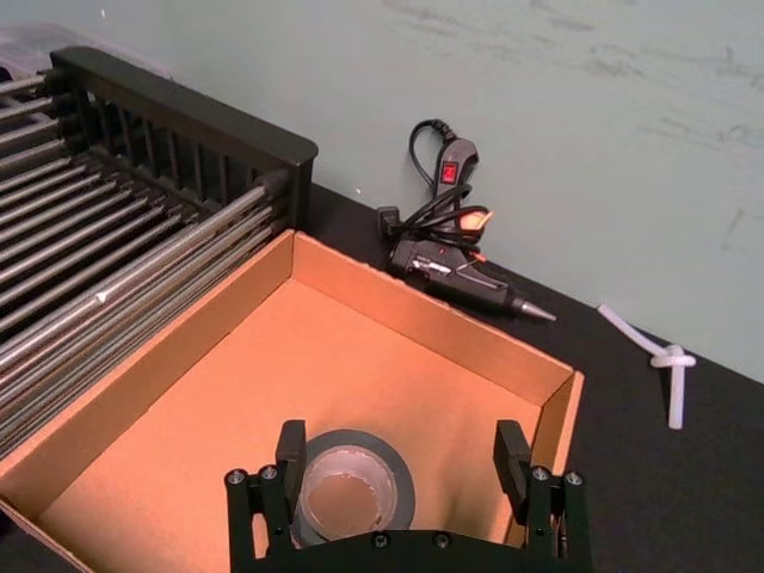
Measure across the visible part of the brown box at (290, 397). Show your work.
Real size ~ 25.5 cm
Edges: (48, 424), (570, 367)
Size in the image = sqrt((570 - 48)**2 + (424 - 367)**2) = 525 px
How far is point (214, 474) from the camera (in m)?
0.227
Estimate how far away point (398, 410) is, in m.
0.272
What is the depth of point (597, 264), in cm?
34.5
